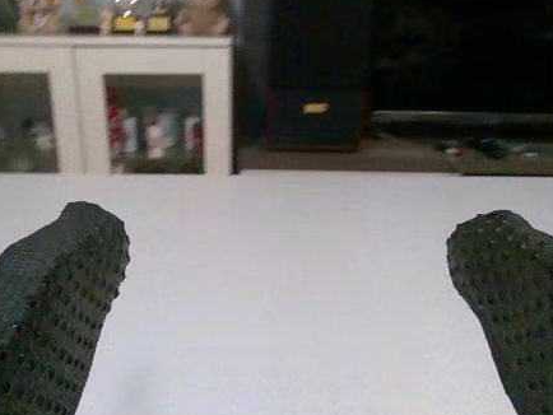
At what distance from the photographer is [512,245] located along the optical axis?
0.290 ft

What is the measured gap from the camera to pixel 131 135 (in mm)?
1201

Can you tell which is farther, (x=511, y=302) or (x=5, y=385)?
(x=511, y=302)

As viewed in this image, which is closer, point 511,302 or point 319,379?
point 511,302

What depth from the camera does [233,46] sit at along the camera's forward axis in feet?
3.609

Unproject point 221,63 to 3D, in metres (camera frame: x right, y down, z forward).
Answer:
(-0.120, -0.314, 1.094)

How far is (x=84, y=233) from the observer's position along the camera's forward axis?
0.088 metres

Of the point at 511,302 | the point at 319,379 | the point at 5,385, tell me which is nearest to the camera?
the point at 5,385

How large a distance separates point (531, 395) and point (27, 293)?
0.078 m

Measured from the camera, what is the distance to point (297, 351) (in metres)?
0.359

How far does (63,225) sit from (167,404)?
249mm

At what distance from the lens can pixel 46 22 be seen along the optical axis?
123.3 centimetres

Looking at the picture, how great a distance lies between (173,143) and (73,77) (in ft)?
0.879

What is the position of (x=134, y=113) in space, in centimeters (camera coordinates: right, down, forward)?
(-33.7, -22.3, 119.6)

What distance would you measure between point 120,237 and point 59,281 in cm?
2.8

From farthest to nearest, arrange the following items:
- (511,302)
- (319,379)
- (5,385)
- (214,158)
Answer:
(214,158) → (319,379) → (511,302) → (5,385)

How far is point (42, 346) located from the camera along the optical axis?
0.226ft

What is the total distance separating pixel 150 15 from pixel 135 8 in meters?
0.047

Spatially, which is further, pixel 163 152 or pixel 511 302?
pixel 163 152

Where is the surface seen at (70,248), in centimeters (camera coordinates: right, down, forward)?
(-3.3, 0.7, 8.0)

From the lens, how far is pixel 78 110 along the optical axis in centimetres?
112.4

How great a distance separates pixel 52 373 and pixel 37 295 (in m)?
0.012

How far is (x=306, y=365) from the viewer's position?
13.57 inches
